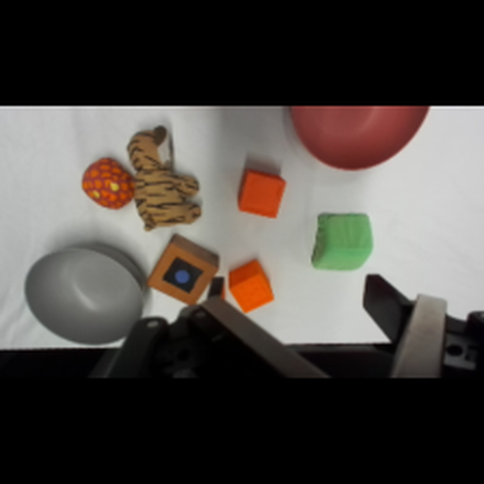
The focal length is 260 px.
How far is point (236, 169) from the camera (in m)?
0.40
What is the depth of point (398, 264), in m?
0.48
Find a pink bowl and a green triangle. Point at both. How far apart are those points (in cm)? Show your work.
Pink bowl: at (357, 135), depth ≈ 38.1 cm
Green triangle: at (344, 240), depth ≈ 40.7 cm
Difference across the image ≈ 15.5 cm
Depth difference = 40.7 − 38.1 = 2.6 cm
Straight-line distance = √(difference across the image² + depth difference²) = √(15.5² + 2.6²) = 15.7 cm
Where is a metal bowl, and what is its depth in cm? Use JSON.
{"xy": [81, 294], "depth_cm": 46.5}
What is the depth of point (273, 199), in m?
0.37
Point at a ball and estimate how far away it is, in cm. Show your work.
Position in the image: (106, 182)
Edge pixels: (96, 200), (122, 168)
Span in the image = √((122 − 96)² + (200 − 168)²) = 41 px
Actual span ≈ 5.5 cm
Distance from the camera = focal length × actual span / span in the image = 260 × 5.5 / 41 = 34.9 cm
